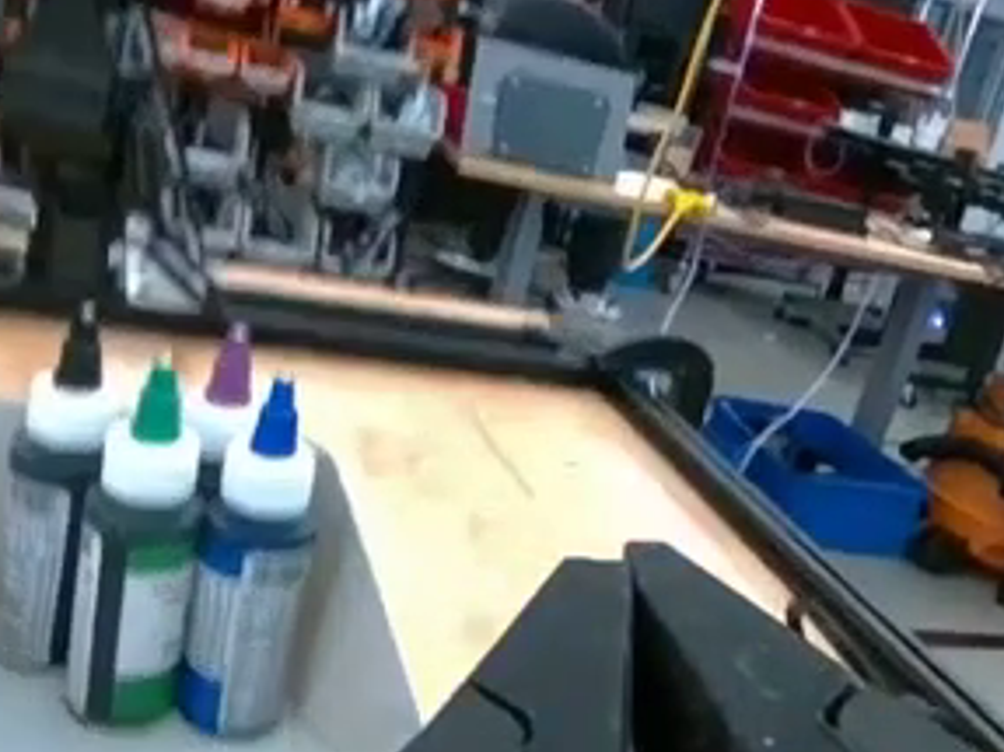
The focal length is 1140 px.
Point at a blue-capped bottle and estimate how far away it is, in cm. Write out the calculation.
Location: (253, 554)
Opposite edges: (226, 737), (284, 378)
Span in pixels = √((284 − 226)² + (737 − 378)²) = 364 px
Real span ≈ 11.8 cm
Depth = focal length × real span ÷ span in pixels = 1140 × 11.8 ÷ 364 = 37.0 cm
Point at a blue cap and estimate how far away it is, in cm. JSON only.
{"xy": [278, 417], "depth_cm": 33.8}
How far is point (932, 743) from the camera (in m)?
0.065
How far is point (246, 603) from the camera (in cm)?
34.5
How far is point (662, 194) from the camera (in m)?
2.455
